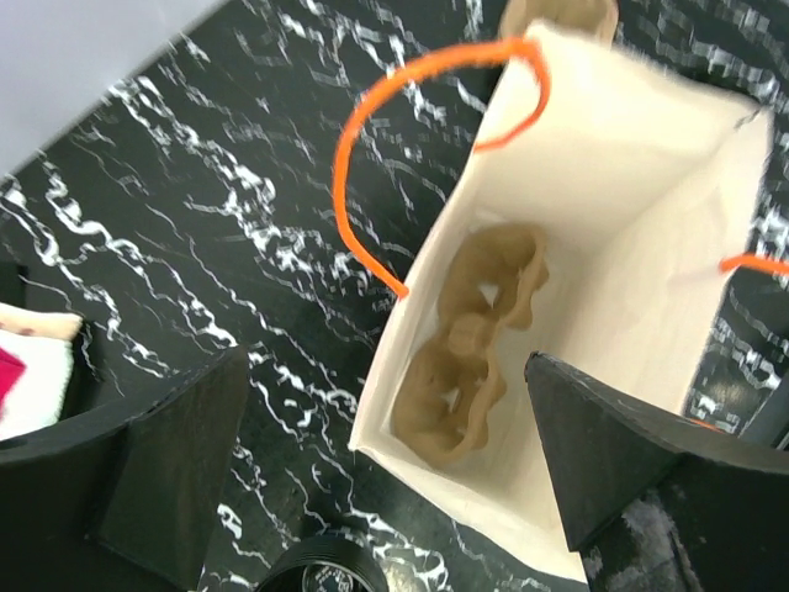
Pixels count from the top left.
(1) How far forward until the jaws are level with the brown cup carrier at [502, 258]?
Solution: 24.0 cm
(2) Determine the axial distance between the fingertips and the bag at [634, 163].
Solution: 15.7 cm
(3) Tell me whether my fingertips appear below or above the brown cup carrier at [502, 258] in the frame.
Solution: Below
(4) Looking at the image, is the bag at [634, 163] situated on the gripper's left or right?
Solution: Right
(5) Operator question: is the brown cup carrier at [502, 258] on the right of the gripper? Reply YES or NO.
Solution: YES
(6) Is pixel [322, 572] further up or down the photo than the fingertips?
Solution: Down
